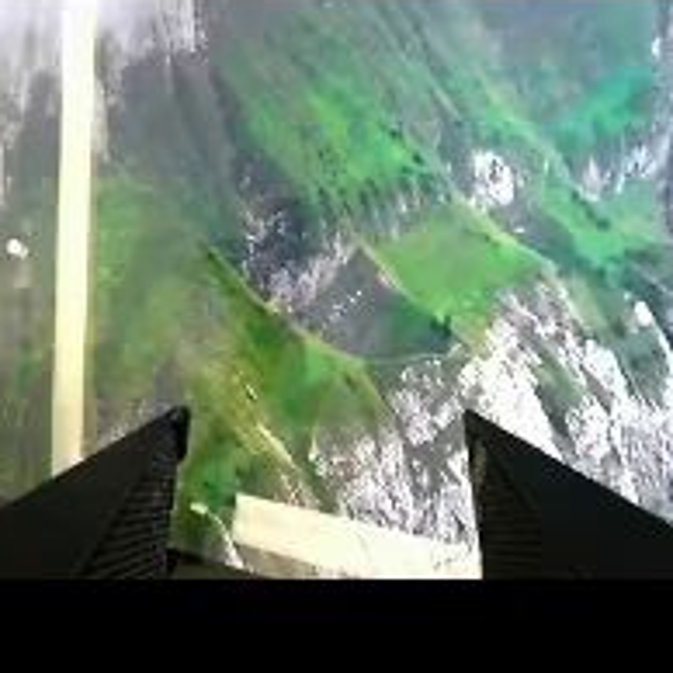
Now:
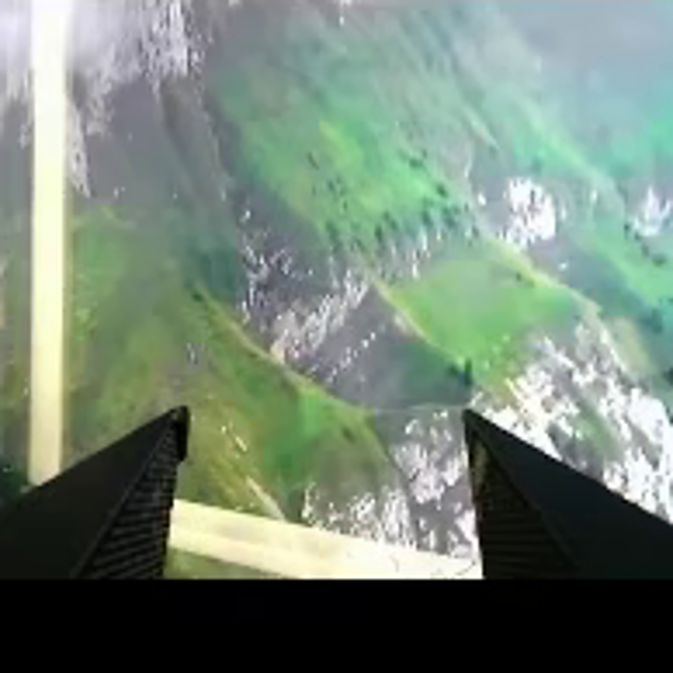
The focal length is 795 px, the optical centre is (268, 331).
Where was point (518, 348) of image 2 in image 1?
[486, 303]
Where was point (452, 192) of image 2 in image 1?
[426, 161]
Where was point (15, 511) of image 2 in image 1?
on the gripper
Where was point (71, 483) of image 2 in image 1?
on the gripper
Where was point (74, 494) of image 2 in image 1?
on the gripper
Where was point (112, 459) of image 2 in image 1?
on the gripper
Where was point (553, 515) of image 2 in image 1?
on the gripper
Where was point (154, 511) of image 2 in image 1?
on the gripper
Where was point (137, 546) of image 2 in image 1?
on the gripper
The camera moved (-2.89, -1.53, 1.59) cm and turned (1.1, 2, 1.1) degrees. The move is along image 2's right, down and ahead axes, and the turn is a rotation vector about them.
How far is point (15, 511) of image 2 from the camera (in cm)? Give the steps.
Match in image 1: it moves with the camera, so can't triangulate
Estimated depth ≈ 12.1 cm
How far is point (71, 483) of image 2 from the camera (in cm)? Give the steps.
Match in image 1: it moves with the camera, so can't triangulate
Estimated depth ≈ 13.1 cm
